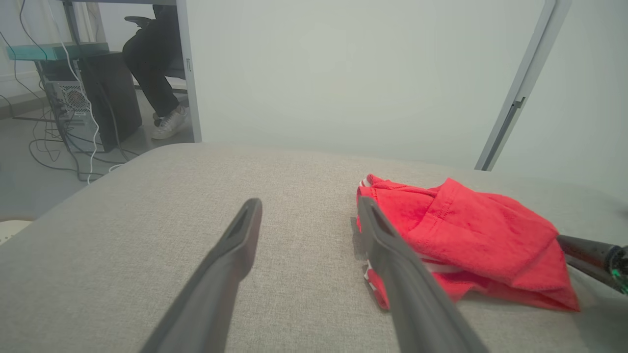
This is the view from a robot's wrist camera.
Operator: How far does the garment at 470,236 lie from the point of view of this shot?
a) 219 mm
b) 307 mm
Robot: a)
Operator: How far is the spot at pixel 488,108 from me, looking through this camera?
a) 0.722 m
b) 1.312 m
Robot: a)
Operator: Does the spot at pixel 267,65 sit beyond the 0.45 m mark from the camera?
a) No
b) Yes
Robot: b)
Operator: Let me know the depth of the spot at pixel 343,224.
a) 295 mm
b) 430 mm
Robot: a)
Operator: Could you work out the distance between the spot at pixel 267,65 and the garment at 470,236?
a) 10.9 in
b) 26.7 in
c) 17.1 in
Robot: b)
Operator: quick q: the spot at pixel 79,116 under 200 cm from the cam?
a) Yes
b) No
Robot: a)
